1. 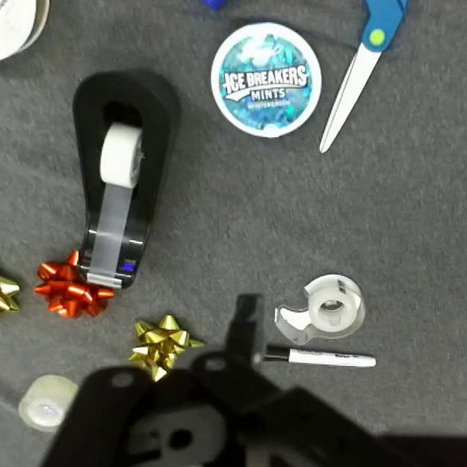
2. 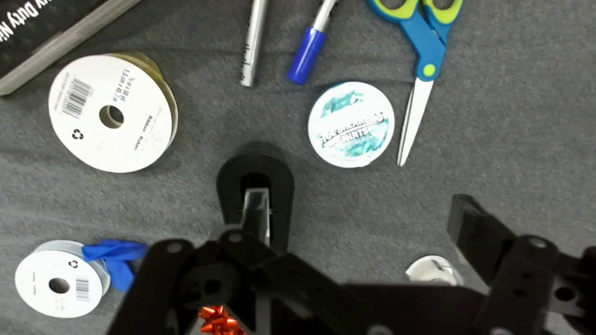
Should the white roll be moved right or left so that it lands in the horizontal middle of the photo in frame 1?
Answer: right
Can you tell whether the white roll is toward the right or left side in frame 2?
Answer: left
